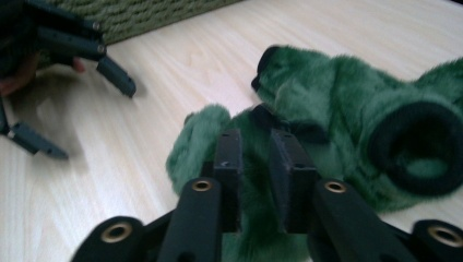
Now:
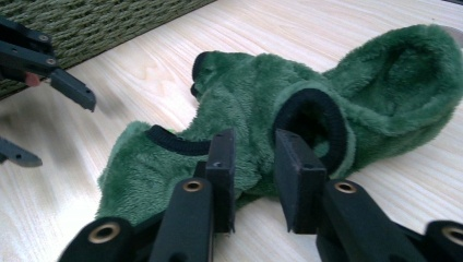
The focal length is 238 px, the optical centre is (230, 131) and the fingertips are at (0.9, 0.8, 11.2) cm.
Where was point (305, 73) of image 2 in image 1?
[392, 81]
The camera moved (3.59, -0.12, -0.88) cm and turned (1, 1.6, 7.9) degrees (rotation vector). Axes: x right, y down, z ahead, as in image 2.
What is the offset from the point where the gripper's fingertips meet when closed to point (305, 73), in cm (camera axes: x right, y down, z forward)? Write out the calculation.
Same point in image 1: (392, 81)
Lens distortion: small
With the camera's turn undone = (392, 81) rotated by (-1, -1.6, -7.9) degrees = (374, 65)
Shift in x = 374 - 305 = 69 px
Pixels from centre = 374 - 230 = 144 px
Depth = (focal length * move right - pixels from centre * move ahead) / shift = (238 * 3.59 - 144 * (-0.88)) / 69 = (854.42 - (-126.72)) / 69 = 981.14 / 69 = 14.2 cm
Right of the camera = (x - centre x) * depth / focal length = (305 - 230) * 14.2 / 238 = 4.5 cm
Down from the camera = (y - centre y) * depth / focal length = (73 - 131) * 14.2 / 238 = -3.5 cm
Offset = (right, down, depth) - fingertips = (4.5, -3.5, 14.2) - (0.9, 0.8, 11.2) = (3.6, -4.3, 3.0) cm
Between the fingers? no
